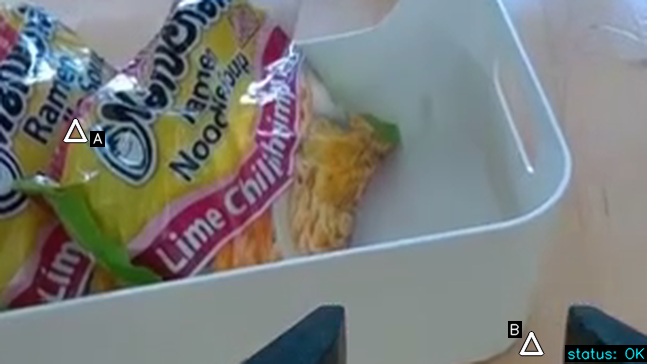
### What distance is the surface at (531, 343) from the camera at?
0.238 metres.

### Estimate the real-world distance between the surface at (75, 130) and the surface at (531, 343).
0.167 metres.

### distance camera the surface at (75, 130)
0.211 metres.

